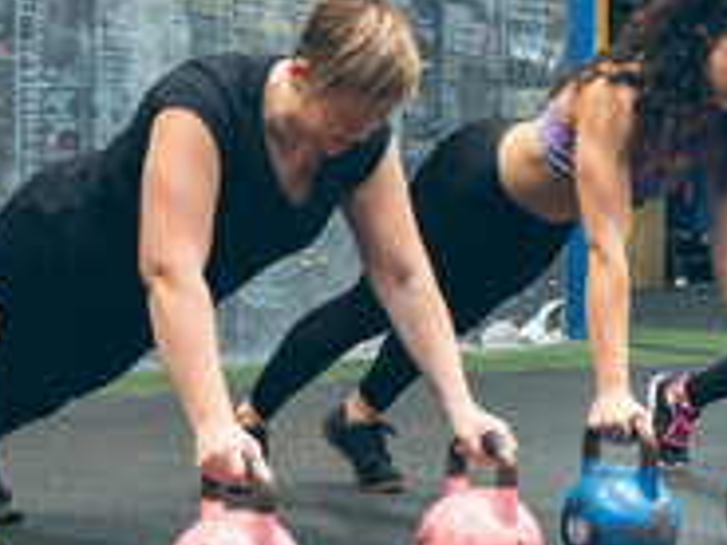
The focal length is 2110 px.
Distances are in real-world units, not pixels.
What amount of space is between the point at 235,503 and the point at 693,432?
4.66 ft

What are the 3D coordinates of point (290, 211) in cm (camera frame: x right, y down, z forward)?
(-10, -8, 292)

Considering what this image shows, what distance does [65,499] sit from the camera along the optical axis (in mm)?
3861

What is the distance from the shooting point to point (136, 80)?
22.0 ft

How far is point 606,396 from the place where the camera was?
117 inches

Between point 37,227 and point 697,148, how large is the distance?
104 centimetres

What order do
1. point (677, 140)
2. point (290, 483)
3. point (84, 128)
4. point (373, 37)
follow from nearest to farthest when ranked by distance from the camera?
point (373, 37) → point (677, 140) → point (290, 483) → point (84, 128)

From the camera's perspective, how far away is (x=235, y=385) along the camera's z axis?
6.34 metres

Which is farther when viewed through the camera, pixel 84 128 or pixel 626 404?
pixel 84 128

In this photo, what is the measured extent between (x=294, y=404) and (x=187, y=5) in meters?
1.61

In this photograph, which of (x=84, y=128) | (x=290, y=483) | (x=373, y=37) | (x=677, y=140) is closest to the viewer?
(x=373, y=37)

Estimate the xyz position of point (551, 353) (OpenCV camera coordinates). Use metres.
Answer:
(0.66, 0.29, 7.39)

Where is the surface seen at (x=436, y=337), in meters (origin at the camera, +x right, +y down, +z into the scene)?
(0.10, 0.09, 2.96)

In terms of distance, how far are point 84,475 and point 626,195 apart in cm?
139

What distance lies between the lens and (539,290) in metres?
7.74

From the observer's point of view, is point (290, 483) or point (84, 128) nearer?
point (290, 483)

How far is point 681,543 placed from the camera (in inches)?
129

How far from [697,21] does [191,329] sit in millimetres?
1070

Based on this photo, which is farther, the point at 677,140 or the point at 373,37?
the point at 677,140

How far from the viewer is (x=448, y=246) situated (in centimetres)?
373

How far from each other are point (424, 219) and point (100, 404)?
2.13 meters

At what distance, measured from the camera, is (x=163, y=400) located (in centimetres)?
579

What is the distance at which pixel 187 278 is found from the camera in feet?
8.85
